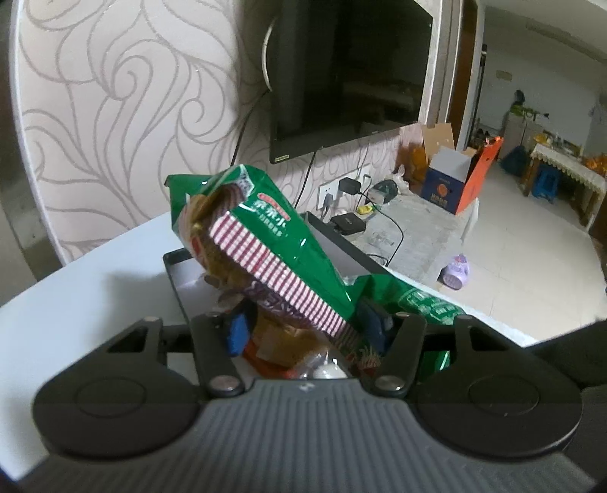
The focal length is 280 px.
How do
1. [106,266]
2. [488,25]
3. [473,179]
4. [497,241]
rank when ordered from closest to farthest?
[106,266], [473,179], [497,241], [488,25]

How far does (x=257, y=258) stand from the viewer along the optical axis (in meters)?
0.096

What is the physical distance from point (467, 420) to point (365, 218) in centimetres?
108.2

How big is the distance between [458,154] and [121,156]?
1.239 m

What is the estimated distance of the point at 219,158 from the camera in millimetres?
551

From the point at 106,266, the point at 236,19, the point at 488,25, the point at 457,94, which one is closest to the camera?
the point at 106,266

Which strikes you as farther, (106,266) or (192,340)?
(106,266)

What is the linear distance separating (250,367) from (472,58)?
3270 millimetres

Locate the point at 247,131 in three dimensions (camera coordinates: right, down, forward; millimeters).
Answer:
(-133, -224, 573)

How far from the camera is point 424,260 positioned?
90.8 centimetres

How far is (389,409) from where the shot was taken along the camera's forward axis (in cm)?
5.1

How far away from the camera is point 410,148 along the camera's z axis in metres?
1.468

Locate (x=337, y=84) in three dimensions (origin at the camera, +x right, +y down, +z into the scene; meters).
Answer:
(0.069, -0.362, 0.613)

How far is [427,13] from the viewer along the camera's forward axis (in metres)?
0.824

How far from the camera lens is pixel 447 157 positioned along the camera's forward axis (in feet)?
3.754

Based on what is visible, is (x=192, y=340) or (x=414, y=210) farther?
(x=414, y=210)

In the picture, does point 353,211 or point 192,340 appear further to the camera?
point 353,211

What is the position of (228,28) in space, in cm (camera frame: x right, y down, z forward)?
(-15.3, -39.0, 41.2)

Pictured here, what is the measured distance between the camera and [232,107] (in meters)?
0.515

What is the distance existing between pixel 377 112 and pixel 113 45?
0.769 meters

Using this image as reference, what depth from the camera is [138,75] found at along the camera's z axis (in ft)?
1.102

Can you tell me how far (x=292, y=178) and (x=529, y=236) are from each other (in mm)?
2591

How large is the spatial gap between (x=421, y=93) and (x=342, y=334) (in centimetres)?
127.7
